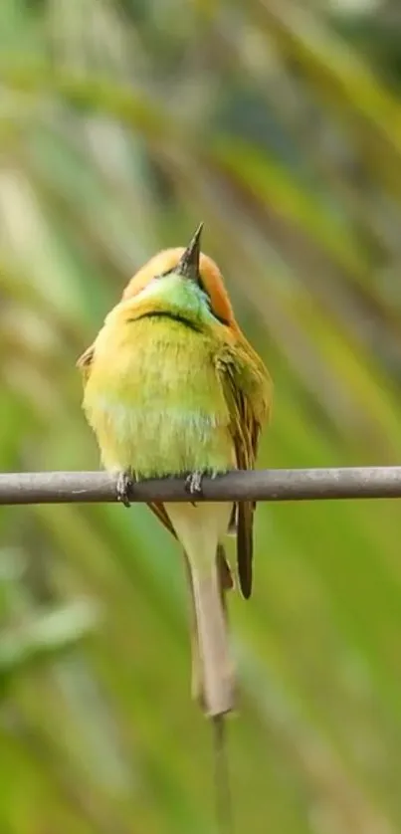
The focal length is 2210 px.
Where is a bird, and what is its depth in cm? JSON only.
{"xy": [184, 431], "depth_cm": 78.1}
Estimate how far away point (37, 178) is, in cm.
99.1
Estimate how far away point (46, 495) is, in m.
0.583
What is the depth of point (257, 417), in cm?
77.9
